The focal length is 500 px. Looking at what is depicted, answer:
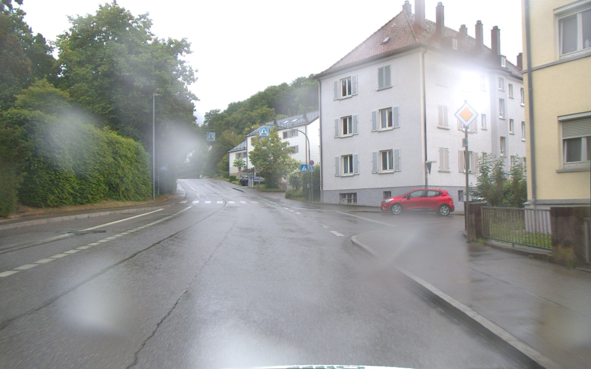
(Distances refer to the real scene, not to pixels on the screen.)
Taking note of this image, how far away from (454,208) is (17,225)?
20836 millimetres

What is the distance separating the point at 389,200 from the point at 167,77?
69.3 ft

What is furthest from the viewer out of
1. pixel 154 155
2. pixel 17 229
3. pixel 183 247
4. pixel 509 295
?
pixel 154 155

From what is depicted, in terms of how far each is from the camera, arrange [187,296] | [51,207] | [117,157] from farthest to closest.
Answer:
[117,157] > [51,207] > [187,296]

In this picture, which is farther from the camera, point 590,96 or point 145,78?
point 145,78

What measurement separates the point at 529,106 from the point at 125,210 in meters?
19.9

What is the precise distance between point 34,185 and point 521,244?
18694mm

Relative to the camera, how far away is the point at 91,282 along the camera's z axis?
7586mm

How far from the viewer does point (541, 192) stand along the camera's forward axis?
544 inches

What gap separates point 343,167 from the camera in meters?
37.0

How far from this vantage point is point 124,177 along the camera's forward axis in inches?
1213

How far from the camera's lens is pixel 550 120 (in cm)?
1361

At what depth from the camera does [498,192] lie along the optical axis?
17315mm

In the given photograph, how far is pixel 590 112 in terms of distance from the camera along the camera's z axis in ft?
41.9

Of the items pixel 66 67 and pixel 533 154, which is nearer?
pixel 533 154

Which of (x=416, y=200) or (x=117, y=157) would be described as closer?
(x=416, y=200)

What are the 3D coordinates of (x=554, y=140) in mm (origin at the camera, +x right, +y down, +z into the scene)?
(6923, -1054, 13526)

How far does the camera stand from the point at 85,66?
1744 inches

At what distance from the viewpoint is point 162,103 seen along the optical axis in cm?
3981

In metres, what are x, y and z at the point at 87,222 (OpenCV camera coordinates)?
(-7.97, 1.48, 18.64)

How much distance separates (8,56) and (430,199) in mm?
20714

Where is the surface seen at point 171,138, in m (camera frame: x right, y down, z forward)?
(-10.86, -3.45, 41.88)

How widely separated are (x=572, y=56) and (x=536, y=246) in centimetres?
635
